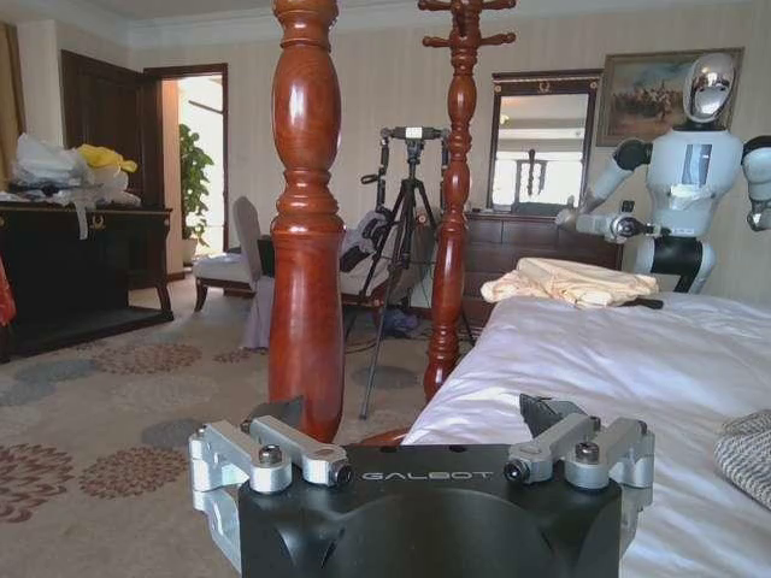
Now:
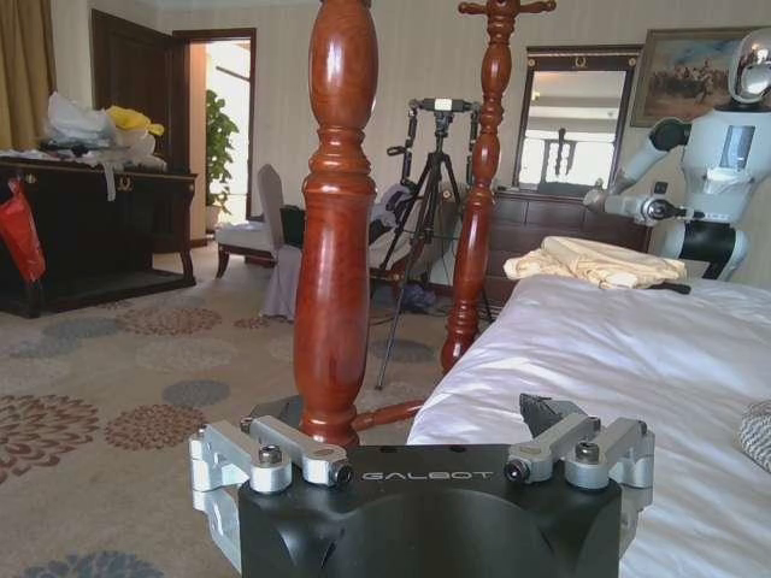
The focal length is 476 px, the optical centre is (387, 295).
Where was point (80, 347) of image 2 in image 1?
[53, 391]
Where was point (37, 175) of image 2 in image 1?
[6, 217]
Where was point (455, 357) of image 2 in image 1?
[438, 383]
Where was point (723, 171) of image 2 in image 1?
[686, 188]
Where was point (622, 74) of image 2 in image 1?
[585, 96]
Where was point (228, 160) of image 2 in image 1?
[203, 193]
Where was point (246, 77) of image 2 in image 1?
[219, 110]
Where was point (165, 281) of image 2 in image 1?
[142, 317]
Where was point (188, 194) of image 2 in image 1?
[163, 229]
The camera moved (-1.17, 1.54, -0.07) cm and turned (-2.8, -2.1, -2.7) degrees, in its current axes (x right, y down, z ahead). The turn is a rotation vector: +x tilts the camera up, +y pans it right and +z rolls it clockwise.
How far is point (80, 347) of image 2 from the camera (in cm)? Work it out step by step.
Match in image 1: (53, 391)
Lens distortion: small
Without the rotation = (53, 391) rotated by (2.8, 2.1, 2.7) degrees = (77, 350)
Shift in x = 77 − 80 = -3 px, too small to triangulate
Depth by eye ≈ 212.0 cm
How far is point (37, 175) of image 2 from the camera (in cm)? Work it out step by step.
Match in image 1: (6, 217)
Lens distortion: small
Without the rotation = (6, 217) rotated by (2.8, 2.1, 2.7) degrees = (35, 178)
Shift in y = 178 − 175 = 3 px, too small to triangulate
Depth by eye ≈ 235.3 cm
